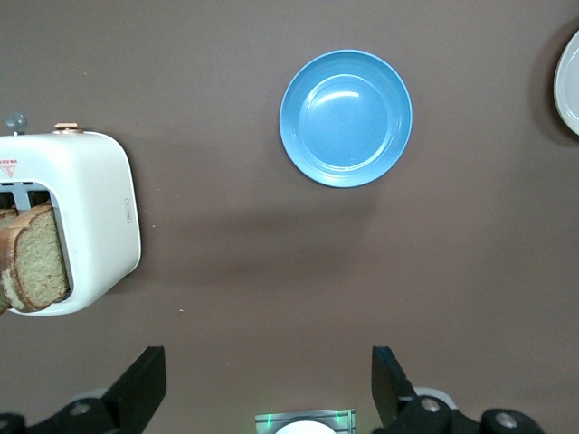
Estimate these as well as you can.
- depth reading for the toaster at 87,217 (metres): 0.424
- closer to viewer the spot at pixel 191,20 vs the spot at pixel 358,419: spot at pixel 191,20
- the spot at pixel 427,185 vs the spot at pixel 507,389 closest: spot at pixel 427,185
